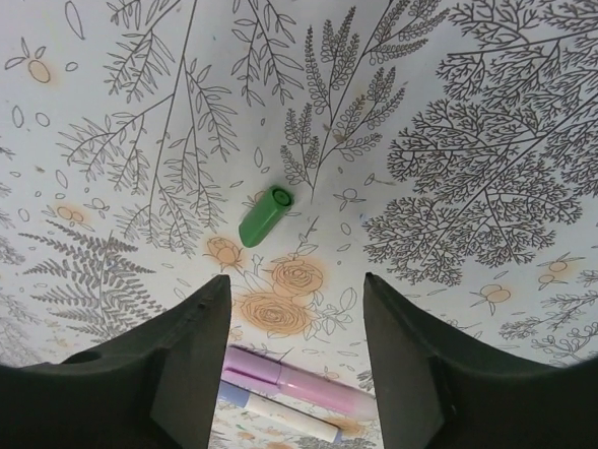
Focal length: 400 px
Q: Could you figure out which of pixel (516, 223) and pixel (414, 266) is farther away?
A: pixel (414, 266)
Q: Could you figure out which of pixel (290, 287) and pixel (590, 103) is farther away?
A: pixel (290, 287)
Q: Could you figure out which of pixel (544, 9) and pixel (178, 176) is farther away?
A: pixel (178, 176)
